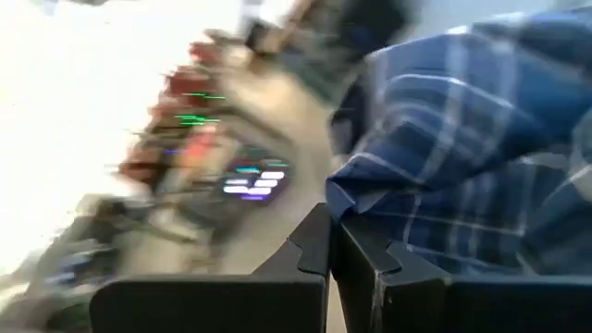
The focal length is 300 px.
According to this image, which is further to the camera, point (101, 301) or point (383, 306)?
point (383, 306)

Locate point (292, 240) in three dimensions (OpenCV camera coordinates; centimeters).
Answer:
(-0.2, 1.8, 7.6)

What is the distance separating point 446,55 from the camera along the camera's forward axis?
112mm

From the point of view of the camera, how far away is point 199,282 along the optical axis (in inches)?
1.37

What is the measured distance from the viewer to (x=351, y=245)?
80 mm

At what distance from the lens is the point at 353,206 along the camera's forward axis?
98mm

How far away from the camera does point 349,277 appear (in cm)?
8.3

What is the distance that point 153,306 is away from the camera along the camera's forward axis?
0.035 meters

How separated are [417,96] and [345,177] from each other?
0.041 metres

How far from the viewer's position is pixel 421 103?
10.8 centimetres

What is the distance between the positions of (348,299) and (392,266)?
0.030 metres

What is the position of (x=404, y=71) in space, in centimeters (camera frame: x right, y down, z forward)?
(4.0, -3.7, 11.3)

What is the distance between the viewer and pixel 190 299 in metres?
0.035

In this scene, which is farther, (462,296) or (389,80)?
(389,80)

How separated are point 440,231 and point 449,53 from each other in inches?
2.79

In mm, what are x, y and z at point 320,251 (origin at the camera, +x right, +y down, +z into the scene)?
(5, 19, 71)

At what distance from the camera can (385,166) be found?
102 mm

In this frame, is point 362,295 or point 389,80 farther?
point 389,80

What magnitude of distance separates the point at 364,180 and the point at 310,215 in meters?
0.023

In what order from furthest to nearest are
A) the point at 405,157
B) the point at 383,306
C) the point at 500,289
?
the point at 405,157 → the point at 383,306 → the point at 500,289

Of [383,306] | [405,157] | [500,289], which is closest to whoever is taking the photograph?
[500,289]
